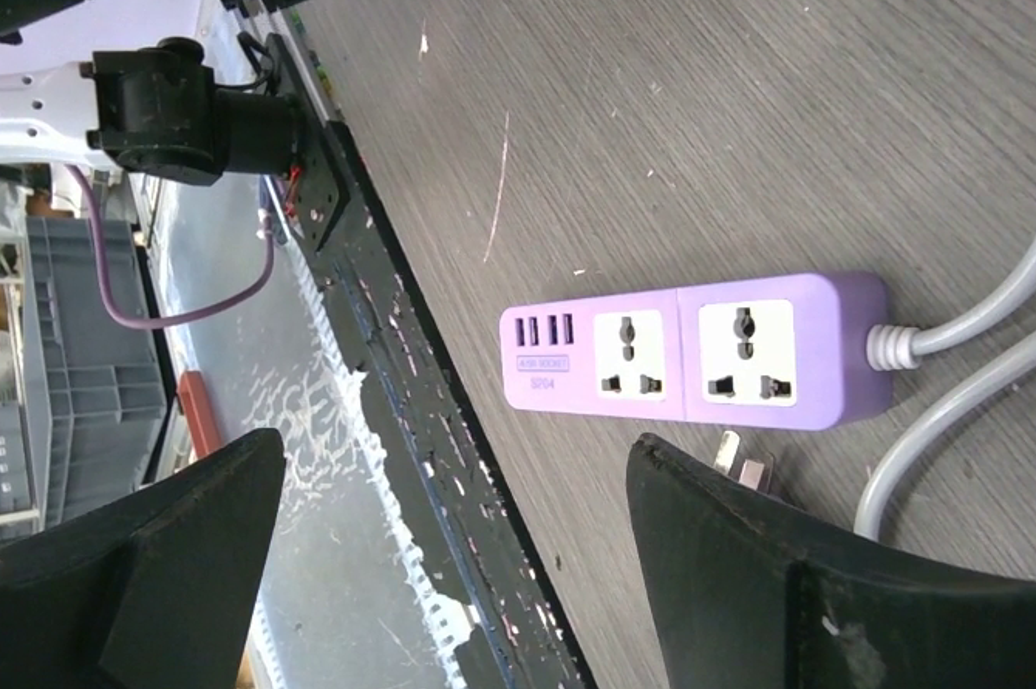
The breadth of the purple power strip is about 2in.
